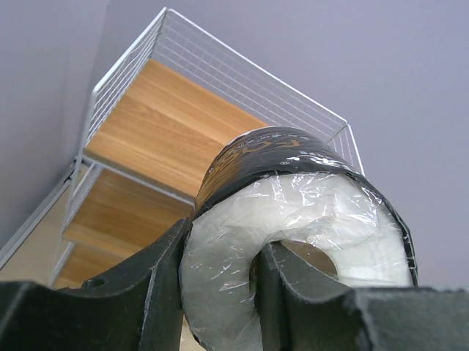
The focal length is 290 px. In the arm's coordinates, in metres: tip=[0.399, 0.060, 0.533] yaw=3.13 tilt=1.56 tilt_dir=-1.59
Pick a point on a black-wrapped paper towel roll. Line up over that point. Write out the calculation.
Black-wrapped paper towel roll: at (277, 184)
Spot straight below the gripper: (223, 224)
Error right in the picture: about -0.007 m (measured in the arm's xy plane; from this camera angle, the point appears right of the landing spot)
Error up in the picture: about -0.015 m (measured in the arm's xy plane; from this camera angle, the point appears above the landing spot)
Picture right, in the arm's axes = (cos(yaw), sin(yaw)) = (cos(3.13), sin(3.13)) = (-1.000, 0.012)
Picture up, in the arm's axes = (-sin(yaw), cos(yaw)) = (-0.012, -1.000)
Move = error right * picture right + error up * picture up = -0.007 * (-1.000, 0.012) + (-0.015) * (-0.012, -1.000) = (0.007, 0.015) m
Goal = tip + move = (0.399, 0.060) + (0.007, 0.015) = (0.406, 0.075) m
Distance to move = sqrt(0.007^2 + 0.015^2) = 0.017 m
Lined up to begin with (within 0.02 m)? 0.017 < 0.02, so yes
